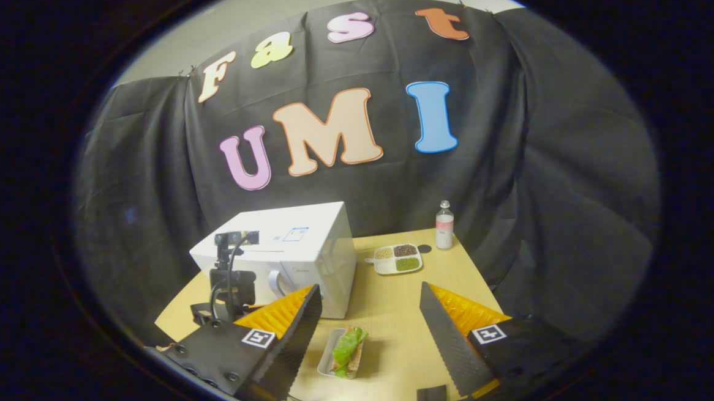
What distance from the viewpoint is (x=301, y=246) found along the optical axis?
0.38 metres

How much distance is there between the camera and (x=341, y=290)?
1.435 feet

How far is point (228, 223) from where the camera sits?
58.5 centimetres

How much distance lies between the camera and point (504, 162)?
60.3 centimetres

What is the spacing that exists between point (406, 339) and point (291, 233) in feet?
1.29

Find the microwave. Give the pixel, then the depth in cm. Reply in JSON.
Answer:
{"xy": [300, 250], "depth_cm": 36.6}

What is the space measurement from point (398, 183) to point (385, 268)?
1.115ft

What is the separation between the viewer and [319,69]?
0.55 m

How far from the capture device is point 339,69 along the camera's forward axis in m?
0.54

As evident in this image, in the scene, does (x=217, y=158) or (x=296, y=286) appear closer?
(x=296, y=286)

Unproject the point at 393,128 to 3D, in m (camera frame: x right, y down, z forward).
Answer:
(0.119, -0.277, 0.615)

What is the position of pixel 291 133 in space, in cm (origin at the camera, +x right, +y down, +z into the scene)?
(-24.2, -27.8, 65.9)

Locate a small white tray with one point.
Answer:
[330,361]

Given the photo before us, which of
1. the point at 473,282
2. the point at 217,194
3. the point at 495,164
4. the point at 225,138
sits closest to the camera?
the point at 473,282

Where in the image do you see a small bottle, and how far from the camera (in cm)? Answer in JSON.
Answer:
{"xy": [444, 225], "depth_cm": 58.5}

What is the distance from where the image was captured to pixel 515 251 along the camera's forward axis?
0.71 meters

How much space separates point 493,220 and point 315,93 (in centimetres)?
93.5

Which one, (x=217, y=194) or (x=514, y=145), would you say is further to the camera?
(x=217, y=194)

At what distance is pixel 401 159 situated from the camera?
66.2cm

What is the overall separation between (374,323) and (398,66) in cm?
87.1
